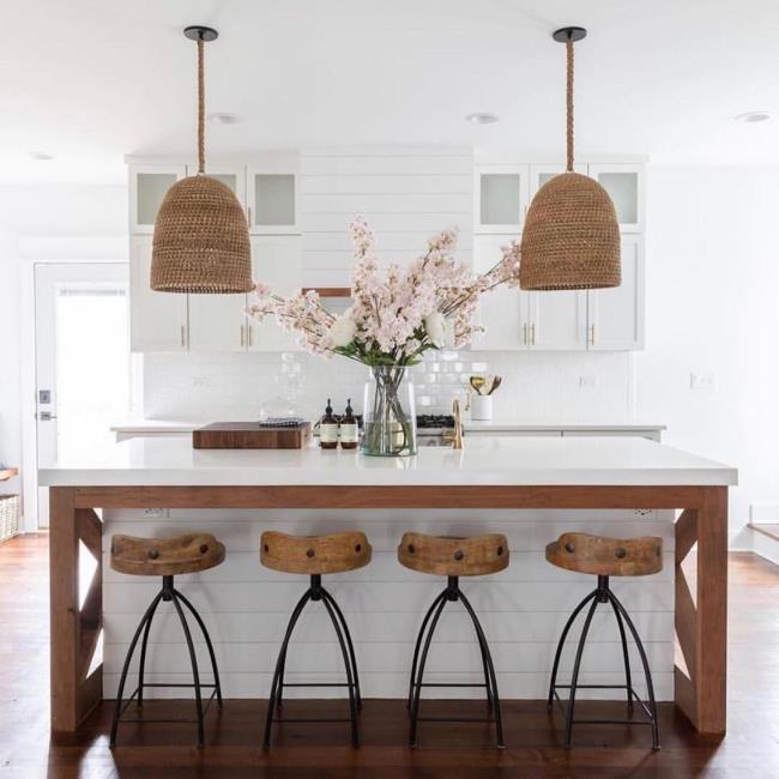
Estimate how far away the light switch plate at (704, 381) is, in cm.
535.9
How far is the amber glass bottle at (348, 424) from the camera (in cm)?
304.3
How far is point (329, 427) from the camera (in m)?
3.031
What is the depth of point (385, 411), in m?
2.799
